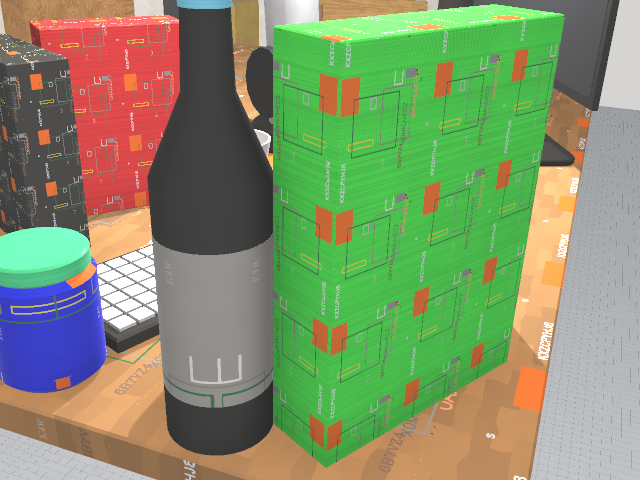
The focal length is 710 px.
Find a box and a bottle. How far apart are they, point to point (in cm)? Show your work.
Box: at (117, 98), depth ≈ 79.4 cm
Bottle: at (213, 248), depth ≈ 41.2 cm
Gap across the image ≈ 23.1 cm
Depth gap = 79.4 - 41.2 = 38.2 cm
Distance = sqrt(gap across the image^2 + depth gap^2) = sqrt(23.1^2 + 38.2^2) = 44.6 cm
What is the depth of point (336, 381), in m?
0.444
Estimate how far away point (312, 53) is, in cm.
37.2
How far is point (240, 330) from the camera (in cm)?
44.2
